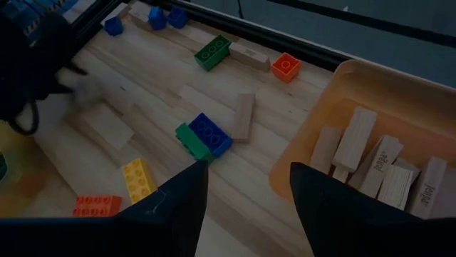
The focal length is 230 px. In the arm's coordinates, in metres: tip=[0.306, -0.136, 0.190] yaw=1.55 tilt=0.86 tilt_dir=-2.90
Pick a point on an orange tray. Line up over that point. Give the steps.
Orange tray: at (412, 102)
Going straight down, the gripper lands at: (286, 215)
Offset right in the picture ≈ 0.164 m
Offset up in the picture ≈ 0.122 m
Picture right, in the arm's axes = (cos(yaw), sin(yaw)) = (cos(1.55), sin(1.55)) = (0.021, 1.000)
Picture up, in the arm's axes = (-sin(yaw), cos(yaw)) = (-1.000, 0.021)
Move = offset right × picture right + offset up × picture up = 0.164 × (0.021, 1.000) + 0.122 × (-1.000, 0.021) = (-0.119, 0.167) m
Goal = tip + move = (0.306, -0.136) + (-0.119, 0.167) = (0.187, 0.031) m
Length of the move = √((-0.119)² + 0.167²) = 0.205 m
Lined up before the move (within 0.02 m)? 0.205 ≥ 0.02, so no
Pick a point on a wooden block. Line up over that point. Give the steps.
Wooden block: at (349, 153)
Going straight down, the gripper lands at: (286, 215)
Offset right in the picture ≈ 0.078 m
Offset up in the picture ≈ 0.060 m
Picture right, in the arm's axes = (cos(yaw), sin(yaw)) = (cos(1.55), sin(1.55)) = (0.021, 1.000)
Picture up, in the arm's axes = (-sin(yaw), cos(yaw)) = (-1.000, 0.021)
Move = offset right × picture right + offset up × picture up = 0.078 × (0.021, 1.000) + 0.060 × (-1.000, 0.021) = (-0.058, 0.079) m
Goal = tip + move = (0.306, -0.136) + (-0.058, 0.079) = (0.248, -0.057) m
Length of the move = √((-0.058)² + 0.079²) = 0.098 m
Lined up before the move (within 0.02 m)? 0.098 ≥ 0.02, so no
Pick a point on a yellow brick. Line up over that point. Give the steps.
Yellow brick: at (141, 185)
Going straight down, the gripper lands at: (286, 215)
Offset right in the picture ≈ -0.196 m
Offset up in the picture ≈ 0.043 m
Picture right, in the arm's axes = (cos(yaw), sin(yaw)) = (cos(1.55), sin(1.55)) = (0.021, 1.000)
Picture up, in the arm's axes = (-sin(yaw), cos(yaw)) = (-1.000, 0.021)
Move = offset right × picture right + offset up × picture up = -0.196 × (0.021, 1.000) + 0.043 × (-1.000, 0.021) = (-0.047, -0.195) m
Goal = tip + move = (0.306, -0.136) + (-0.047, -0.195) = (0.259, -0.331) m
Length of the move = √((-0.047)² + (-0.195)²) = 0.201 m
Lined up before the move (within 0.02 m)? 0.201 ≥ 0.02, so no
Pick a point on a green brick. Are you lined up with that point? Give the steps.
Green brick: at (214, 52)
Going straight down, the gripper lands at: (286, 215)
Offset right in the picture ≈ -0.093 m
Offset up in the picture ≈ 0.267 m
Picture right, in the arm's axes = (cos(yaw), sin(yaw)) = (cos(1.55), sin(1.55)) = (0.021, 1.000)
Picture up, in the arm's axes = (-sin(yaw), cos(yaw)) = (-1.000, 0.021)
Move = offset right × picture right + offset up × picture up = -0.093 × (0.021, 1.000) + 0.267 × (-1.000, 0.021) = (-0.269, -0.087) m
Goal = tip + move = (0.306, -0.136) + (-0.269, -0.087) = (0.037, -0.223) m
Length of the move = √((-0.269)² + (-0.087)²) = 0.283 m
Lined up (within 0.02 m)? 0.283 ≥ 0.02, so no
